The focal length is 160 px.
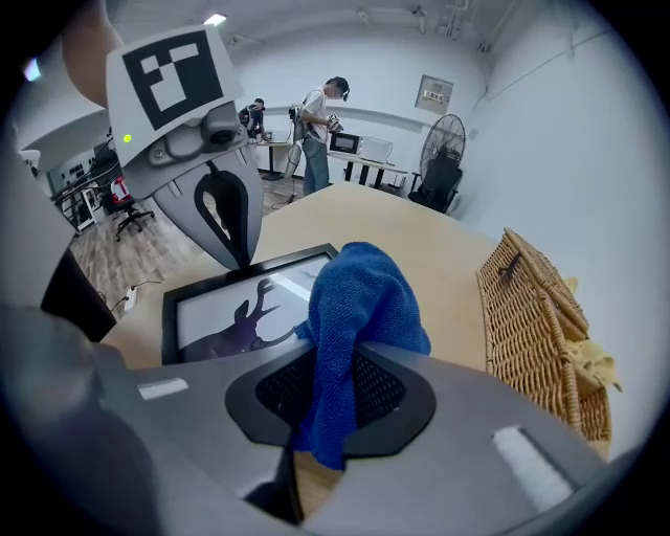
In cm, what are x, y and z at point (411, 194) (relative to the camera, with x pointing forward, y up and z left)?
(202.2, 97.7, -109.0)

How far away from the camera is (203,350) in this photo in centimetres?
9.2

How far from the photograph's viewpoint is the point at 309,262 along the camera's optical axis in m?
0.19

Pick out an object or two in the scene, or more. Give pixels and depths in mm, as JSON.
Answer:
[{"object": "person", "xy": [313, 130], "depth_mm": 1312}, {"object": "cloth", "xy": [356, 305], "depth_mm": 96}]

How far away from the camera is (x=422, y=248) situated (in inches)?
10.79

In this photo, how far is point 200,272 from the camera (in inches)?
6.07

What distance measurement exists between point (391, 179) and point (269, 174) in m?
2.60

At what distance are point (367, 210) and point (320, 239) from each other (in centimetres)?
18.1

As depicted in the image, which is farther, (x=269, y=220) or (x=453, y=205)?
(x=453, y=205)

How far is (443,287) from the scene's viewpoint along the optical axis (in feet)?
0.66

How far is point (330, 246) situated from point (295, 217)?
12.1 centimetres

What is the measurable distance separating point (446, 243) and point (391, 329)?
313 millimetres

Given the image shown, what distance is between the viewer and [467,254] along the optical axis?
29.3cm

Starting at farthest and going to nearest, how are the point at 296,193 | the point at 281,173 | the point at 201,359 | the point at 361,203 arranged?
1. the point at 281,173
2. the point at 296,193
3. the point at 361,203
4. the point at 201,359

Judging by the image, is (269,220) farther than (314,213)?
No

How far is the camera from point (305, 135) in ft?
4.43

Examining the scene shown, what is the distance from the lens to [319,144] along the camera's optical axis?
1.43 meters

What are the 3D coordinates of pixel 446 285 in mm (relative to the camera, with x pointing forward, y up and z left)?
(207, -34, -166)
